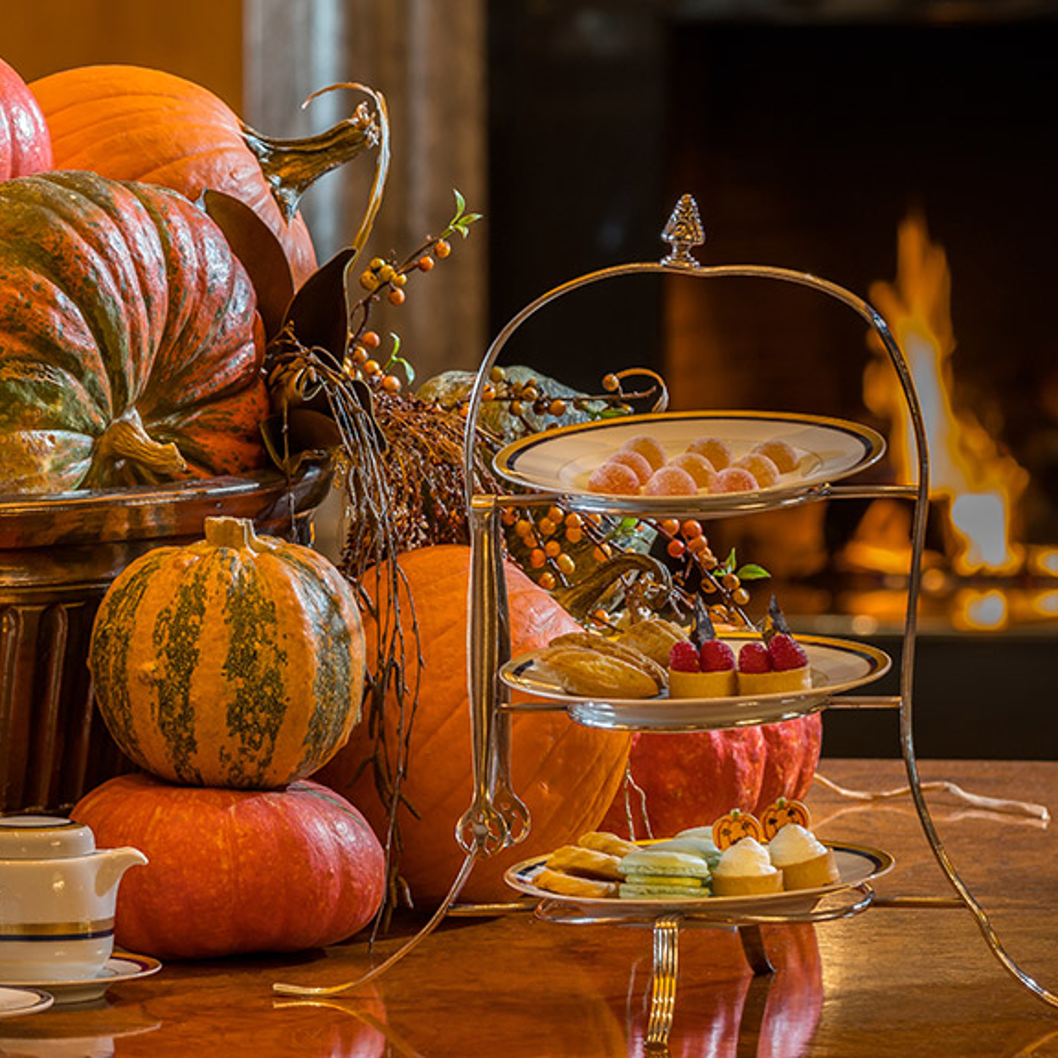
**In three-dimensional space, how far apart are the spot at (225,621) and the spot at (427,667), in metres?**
0.2 meters

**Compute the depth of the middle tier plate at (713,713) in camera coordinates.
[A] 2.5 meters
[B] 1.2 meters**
A

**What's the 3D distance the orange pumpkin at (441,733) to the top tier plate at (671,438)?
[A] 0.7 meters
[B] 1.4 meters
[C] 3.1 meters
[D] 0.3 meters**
D

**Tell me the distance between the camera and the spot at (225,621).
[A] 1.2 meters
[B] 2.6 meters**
B

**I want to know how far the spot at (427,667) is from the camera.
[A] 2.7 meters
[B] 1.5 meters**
A

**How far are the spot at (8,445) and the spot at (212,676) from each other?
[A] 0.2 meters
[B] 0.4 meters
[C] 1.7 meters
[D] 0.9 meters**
A

